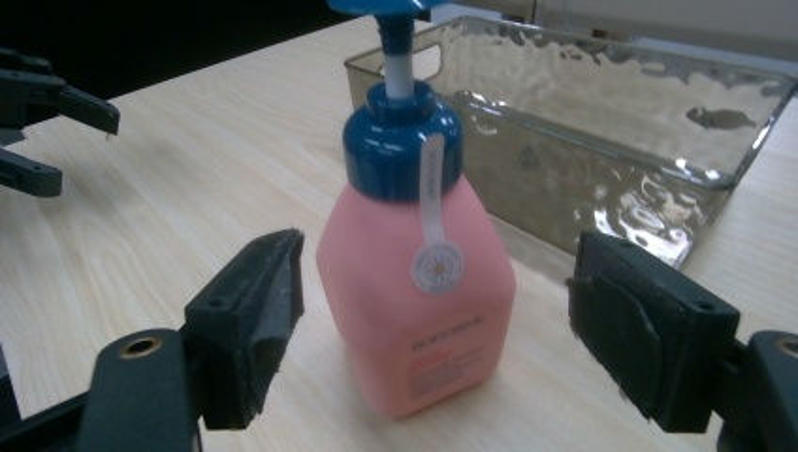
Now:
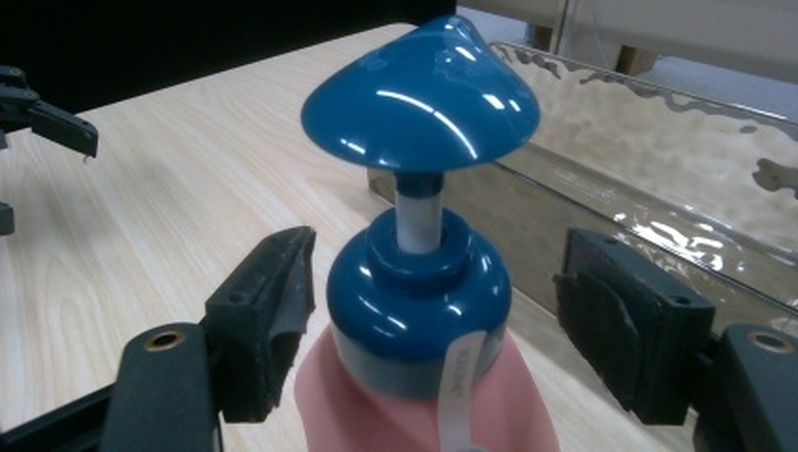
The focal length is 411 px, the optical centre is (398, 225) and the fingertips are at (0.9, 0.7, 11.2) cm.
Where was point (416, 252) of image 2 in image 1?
[398, 97]
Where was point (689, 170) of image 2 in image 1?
[632, 113]
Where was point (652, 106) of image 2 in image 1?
[597, 60]
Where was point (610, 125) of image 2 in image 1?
[564, 80]
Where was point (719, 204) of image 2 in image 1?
[661, 140]
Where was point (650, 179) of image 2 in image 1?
[601, 125]
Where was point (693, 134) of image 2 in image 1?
[631, 81]
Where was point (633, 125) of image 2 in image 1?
[583, 78]
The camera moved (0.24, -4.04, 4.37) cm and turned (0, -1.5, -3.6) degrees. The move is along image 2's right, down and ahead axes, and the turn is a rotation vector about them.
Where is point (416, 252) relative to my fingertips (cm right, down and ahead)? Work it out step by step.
Same point in image 1: (398, 97)
Lens distortion: small
With the camera's turn undone = (398, 97) rotated by (0, 1.5, 3.6) degrees = (417, 98)
Parallax in y = 98 - 252 = -154 px
Pixels from centre = 98 - 225 = -127 px
Depth = (focal length * move down - pixels from centre * move ahead) / parallax = (411 * (-4.04) - (-127) * 4.37) / (-154) = (-1660.44 - (-554.99)) / (-154) = -1105.45 / (-154) = 7.2 cm
Right of the camera = (x - centre x) * depth / focal length = (416 - 398) * 7.2 / 411 = 0.3 cm
Down from the camera = (y - centre y) * depth / focal length = (252 - 225) * 7.2 / 411 = 0.5 cm
From the fingertips = (right, down, depth) - fingertips = (0.3, 0.5, 7.2) - (0.9, 0.7, 11.2) = (-0.6, -0.2, -4.0) cm
Would the fingertips close on that exact spot? maybe
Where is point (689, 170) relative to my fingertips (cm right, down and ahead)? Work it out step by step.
Same point in image 1: (632, 113)
Lens distortion: small
With the camera's turn undone = (632, 113) rotated by (0, 1.5, 3.6) degrees = (653, 127)
Parallax in y = 127 - 170 = -43 px
Pixels from centre = 127 - 225 = -98 px
Depth = (focal length * move down - pixels from centre * move ahead) / parallax = (411 * (-4.04) - (-98) * 4.37) / (-43) = (-1660.44 - (-428.26)) / (-43) = -1232.18 / (-43) = 28.7 cm
Right of the camera ≈ 20.6 cm
Down from the camera ≈ -3.9 cm
From the fingertips = (right, down, depth) - fingertips = (20.6, -3.9, 28.7) - (0.9, 0.7, 11.2) = (19.7, -4.6, 17.5) cm
Would the fingertips close on that exact spot? no
